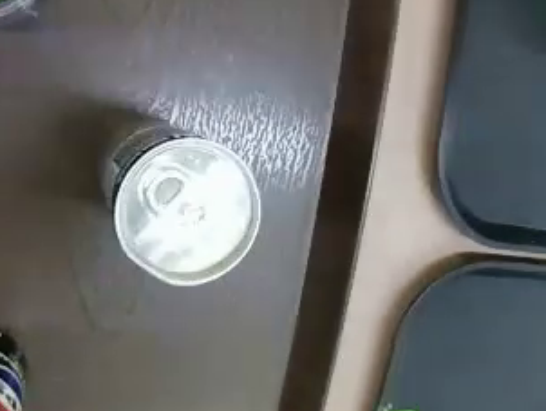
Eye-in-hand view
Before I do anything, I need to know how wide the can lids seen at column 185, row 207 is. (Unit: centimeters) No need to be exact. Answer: 5 cm
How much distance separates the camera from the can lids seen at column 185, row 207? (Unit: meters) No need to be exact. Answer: 0.22 m
